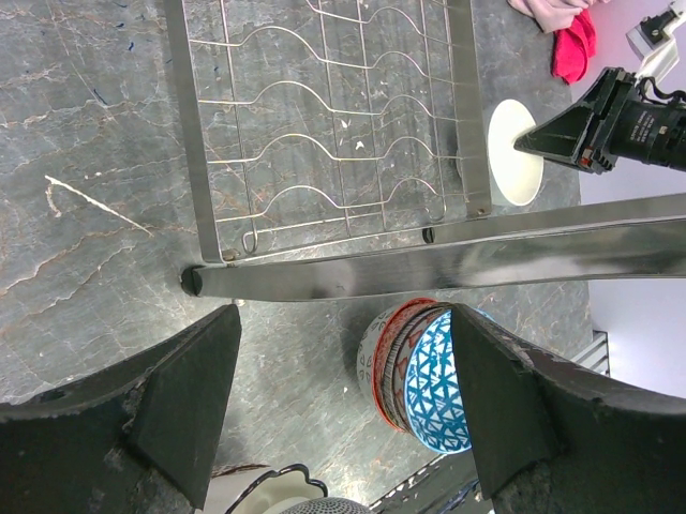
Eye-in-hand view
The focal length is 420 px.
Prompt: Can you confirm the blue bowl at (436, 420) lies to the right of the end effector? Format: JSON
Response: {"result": true}

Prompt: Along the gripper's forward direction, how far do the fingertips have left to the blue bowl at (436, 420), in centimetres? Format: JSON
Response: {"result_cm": 2.4}

